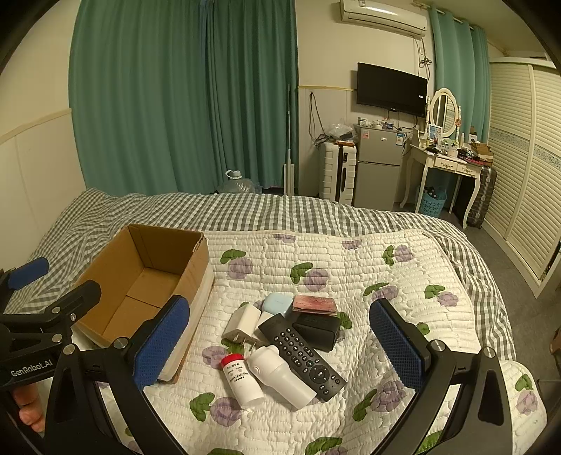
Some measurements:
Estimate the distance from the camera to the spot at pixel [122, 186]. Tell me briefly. Approximately 104.8 cm.
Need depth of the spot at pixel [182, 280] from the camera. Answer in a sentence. Its depth is about 25.4 cm.
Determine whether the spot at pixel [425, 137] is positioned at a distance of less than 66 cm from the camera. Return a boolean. false
